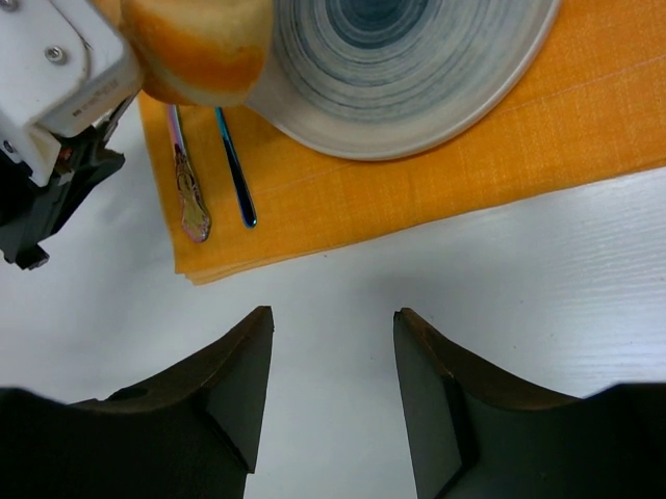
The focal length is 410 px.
How far away from the fingertips is the bread at (202, 49)? Answer in a sentence.
Distance is 11.4cm.

